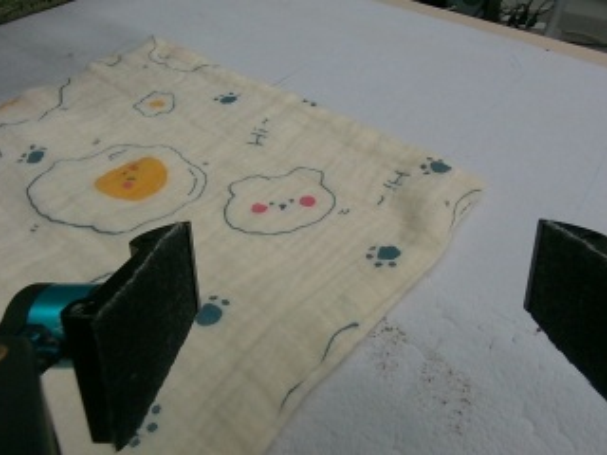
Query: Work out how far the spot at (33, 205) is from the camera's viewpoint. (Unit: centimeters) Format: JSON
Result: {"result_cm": 21.8}
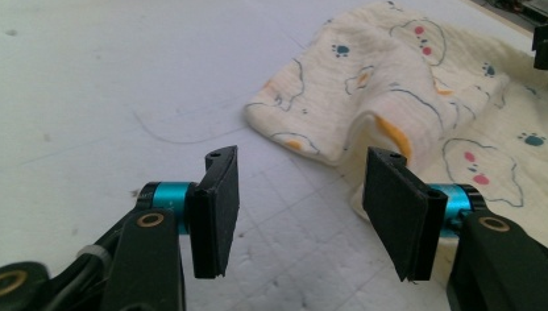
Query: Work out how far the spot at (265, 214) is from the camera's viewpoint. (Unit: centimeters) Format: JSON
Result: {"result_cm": 14.1}
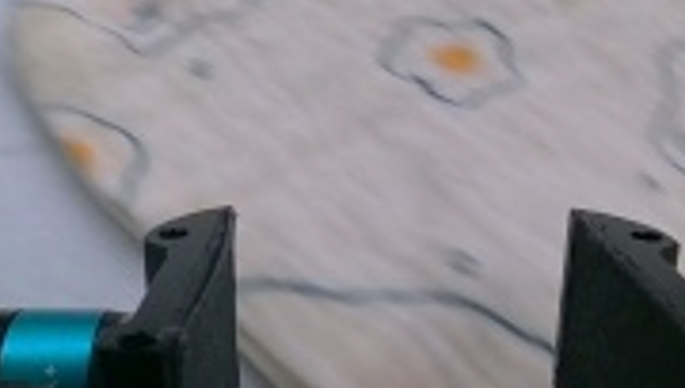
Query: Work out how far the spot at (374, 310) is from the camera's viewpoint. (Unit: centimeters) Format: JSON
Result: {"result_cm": 14.9}
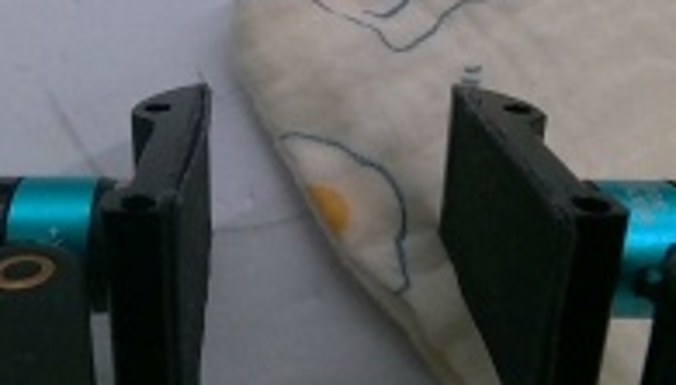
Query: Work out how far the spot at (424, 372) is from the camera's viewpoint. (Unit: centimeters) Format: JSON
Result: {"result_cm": 10.8}
